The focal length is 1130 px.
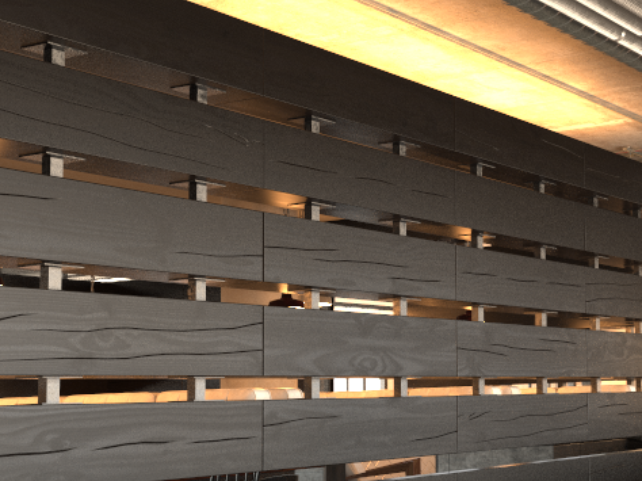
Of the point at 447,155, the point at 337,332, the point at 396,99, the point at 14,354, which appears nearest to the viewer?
the point at 14,354

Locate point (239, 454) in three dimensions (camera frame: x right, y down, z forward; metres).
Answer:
(-0.30, 0.85, 4.91)

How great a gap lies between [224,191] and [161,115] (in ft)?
1.71

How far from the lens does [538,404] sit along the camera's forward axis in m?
6.37

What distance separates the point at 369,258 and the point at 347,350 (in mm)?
449

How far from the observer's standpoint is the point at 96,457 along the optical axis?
4500 millimetres

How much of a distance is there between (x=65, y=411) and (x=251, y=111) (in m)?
1.63

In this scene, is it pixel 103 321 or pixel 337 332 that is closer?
pixel 103 321

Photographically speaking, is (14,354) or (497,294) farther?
(497,294)

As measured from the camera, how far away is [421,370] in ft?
18.8

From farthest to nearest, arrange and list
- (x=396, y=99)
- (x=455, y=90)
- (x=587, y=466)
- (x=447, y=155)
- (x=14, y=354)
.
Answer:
(x=455, y=90) → (x=587, y=466) → (x=447, y=155) → (x=396, y=99) → (x=14, y=354)

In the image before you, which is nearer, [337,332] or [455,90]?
[337,332]

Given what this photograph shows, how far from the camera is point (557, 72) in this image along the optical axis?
6.78 meters

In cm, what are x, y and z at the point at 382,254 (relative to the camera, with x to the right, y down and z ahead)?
(27, 6, 560)

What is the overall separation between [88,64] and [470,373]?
2.26 meters

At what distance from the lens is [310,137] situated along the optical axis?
536cm

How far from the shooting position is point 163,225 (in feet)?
15.7

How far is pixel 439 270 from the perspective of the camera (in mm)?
5879

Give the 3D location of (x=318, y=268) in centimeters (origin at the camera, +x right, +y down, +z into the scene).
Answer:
(-1, 12, 531)

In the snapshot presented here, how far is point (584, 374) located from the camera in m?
6.73

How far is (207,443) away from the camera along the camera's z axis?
482 cm

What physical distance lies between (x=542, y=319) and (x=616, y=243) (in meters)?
0.85

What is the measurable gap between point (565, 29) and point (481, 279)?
1.58m
